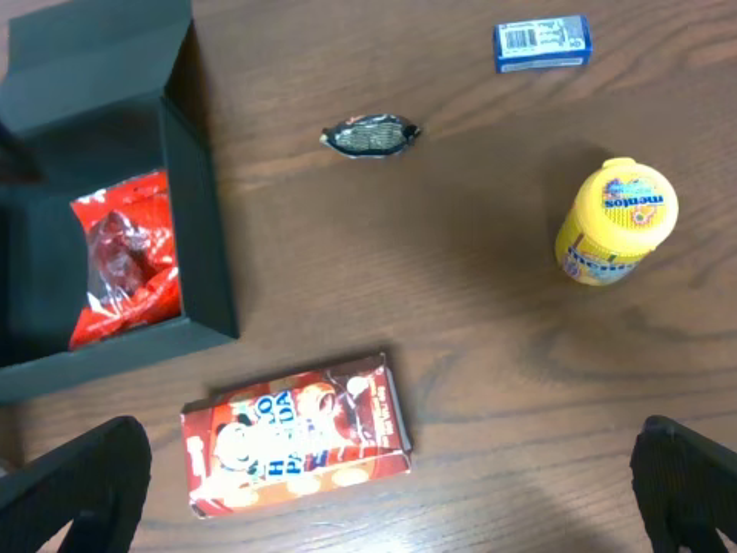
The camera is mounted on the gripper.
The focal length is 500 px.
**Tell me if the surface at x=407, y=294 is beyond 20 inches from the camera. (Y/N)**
N

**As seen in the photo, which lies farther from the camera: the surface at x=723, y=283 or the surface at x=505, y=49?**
Farther: the surface at x=505, y=49

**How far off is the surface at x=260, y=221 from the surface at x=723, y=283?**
~14.1 inches

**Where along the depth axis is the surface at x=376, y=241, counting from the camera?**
Its depth is about 15.8 inches.

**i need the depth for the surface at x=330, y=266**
15.8 inches.

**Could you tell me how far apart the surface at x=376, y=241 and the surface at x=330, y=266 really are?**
About 1.6 inches.

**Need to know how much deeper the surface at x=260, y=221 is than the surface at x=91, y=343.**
4.0 inches.

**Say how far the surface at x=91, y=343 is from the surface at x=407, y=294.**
Roughly 8.5 inches.

